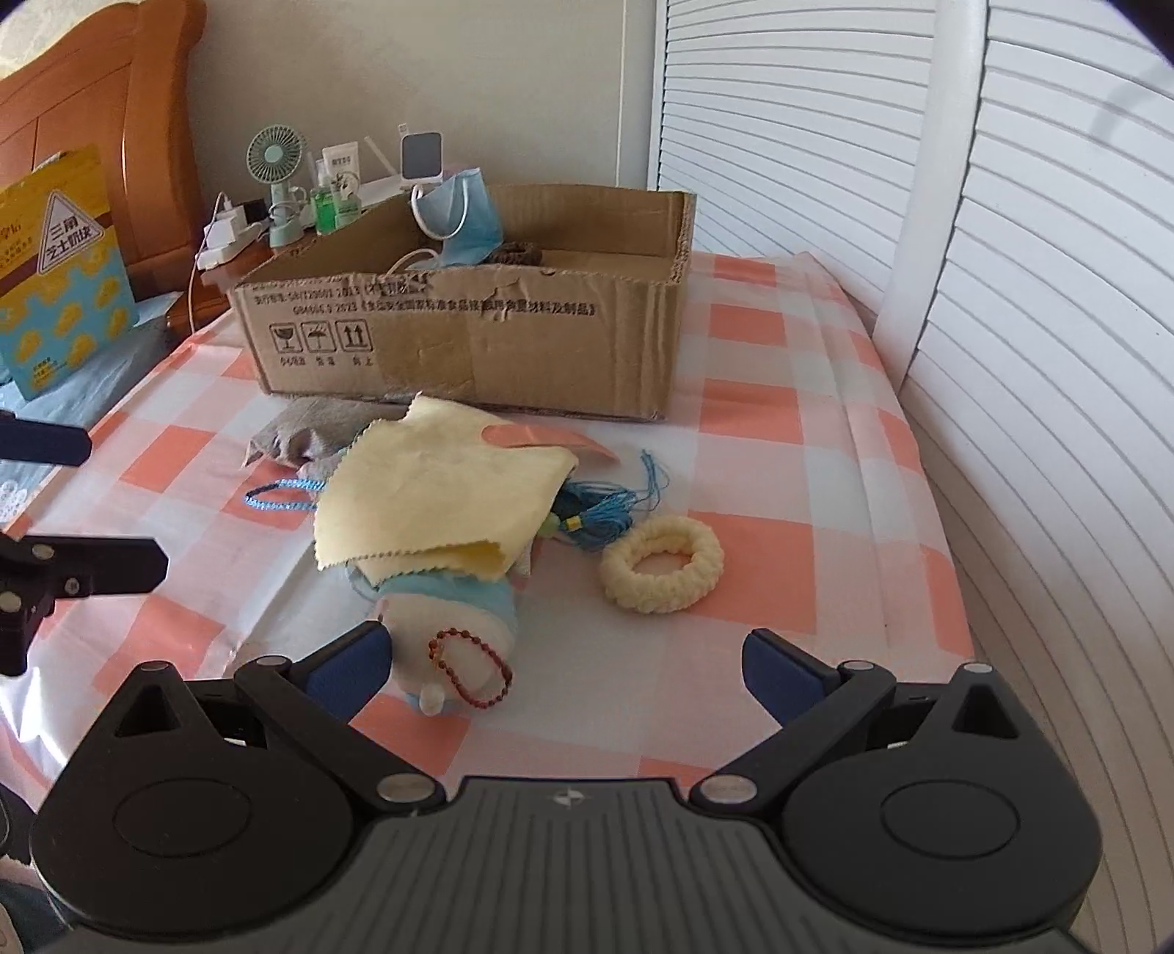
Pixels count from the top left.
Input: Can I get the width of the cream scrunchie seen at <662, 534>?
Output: 4.6 cm
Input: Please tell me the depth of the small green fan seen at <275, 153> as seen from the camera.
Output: 64.1 cm
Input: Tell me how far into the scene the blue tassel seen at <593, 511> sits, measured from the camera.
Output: 21.3 cm
